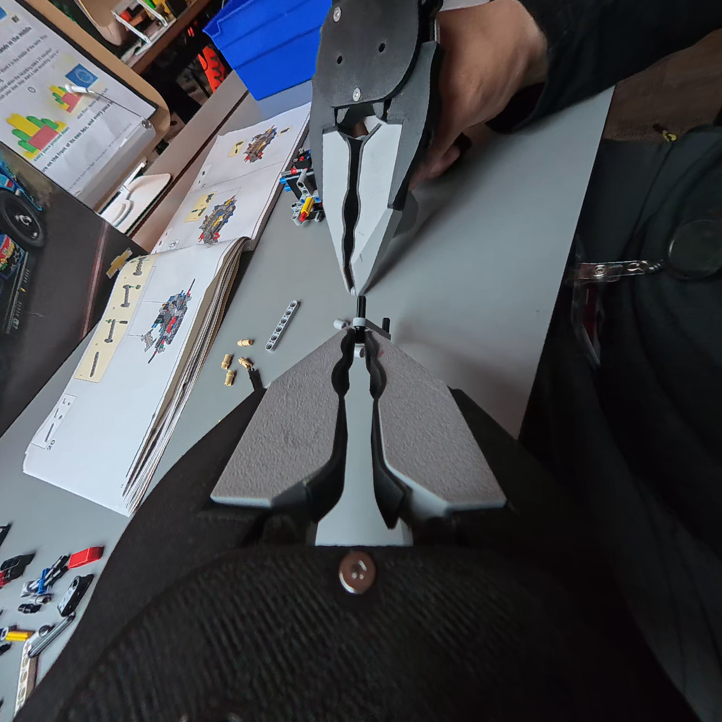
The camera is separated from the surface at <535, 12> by 17.8 cm.
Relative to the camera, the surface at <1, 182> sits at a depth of 29.5 cm.
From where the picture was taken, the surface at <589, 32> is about 18.5 cm away.
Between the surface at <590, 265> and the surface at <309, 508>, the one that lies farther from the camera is the surface at <590, 265>.
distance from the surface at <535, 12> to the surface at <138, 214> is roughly 57.2 cm
